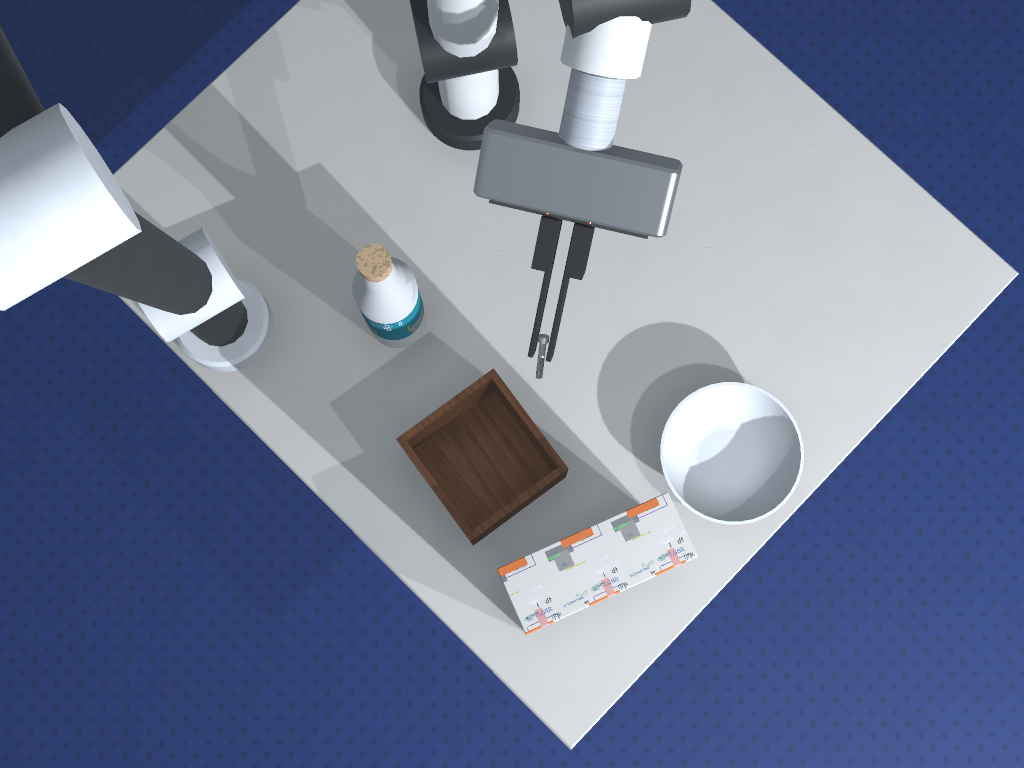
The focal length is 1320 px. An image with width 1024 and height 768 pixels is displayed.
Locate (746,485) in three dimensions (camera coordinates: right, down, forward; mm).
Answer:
(236, 102, 1326)

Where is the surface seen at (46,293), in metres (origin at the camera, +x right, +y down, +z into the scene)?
(-0.718, -0.140, 2.027)

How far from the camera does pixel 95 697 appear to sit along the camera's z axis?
1922 millimetres

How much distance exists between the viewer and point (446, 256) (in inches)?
54.07

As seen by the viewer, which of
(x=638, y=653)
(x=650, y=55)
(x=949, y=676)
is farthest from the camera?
(x=949, y=676)

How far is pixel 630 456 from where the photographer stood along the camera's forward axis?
52.60 inches

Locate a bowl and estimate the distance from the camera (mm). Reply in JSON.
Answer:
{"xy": [732, 453], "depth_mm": 1332}

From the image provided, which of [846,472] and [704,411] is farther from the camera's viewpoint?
[846,472]

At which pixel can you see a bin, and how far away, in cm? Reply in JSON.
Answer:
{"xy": [483, 456], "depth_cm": 133.4}

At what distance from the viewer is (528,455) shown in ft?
4.376

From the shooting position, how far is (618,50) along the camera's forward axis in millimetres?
957

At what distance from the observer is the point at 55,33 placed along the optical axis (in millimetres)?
2101

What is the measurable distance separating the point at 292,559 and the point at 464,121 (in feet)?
2.770

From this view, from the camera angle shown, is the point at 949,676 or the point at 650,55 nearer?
the point at 650,55

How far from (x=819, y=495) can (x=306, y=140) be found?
3.227 ft

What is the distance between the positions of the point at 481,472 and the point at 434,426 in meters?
0.075

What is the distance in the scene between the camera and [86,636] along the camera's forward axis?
6.357 feet

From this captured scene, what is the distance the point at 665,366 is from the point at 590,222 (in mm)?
362

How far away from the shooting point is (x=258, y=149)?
4.575 feet
